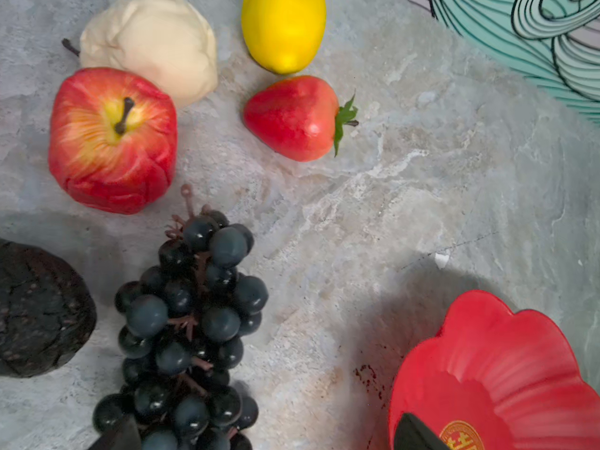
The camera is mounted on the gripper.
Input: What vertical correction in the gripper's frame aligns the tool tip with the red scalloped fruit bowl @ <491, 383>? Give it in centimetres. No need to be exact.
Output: down 15
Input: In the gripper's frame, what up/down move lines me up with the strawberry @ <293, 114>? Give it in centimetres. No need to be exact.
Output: up 6
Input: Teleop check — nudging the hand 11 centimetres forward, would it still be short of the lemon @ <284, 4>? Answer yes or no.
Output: yes
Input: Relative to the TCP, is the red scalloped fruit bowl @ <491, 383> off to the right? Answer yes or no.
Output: yes
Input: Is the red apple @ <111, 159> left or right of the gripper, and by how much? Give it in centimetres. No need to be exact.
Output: left 7
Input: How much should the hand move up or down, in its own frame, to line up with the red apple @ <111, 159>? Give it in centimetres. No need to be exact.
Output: up 5
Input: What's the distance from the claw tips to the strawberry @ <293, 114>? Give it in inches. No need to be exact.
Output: 8
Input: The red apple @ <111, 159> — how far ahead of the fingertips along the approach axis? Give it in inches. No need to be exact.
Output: 4
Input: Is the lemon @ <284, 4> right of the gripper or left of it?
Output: right
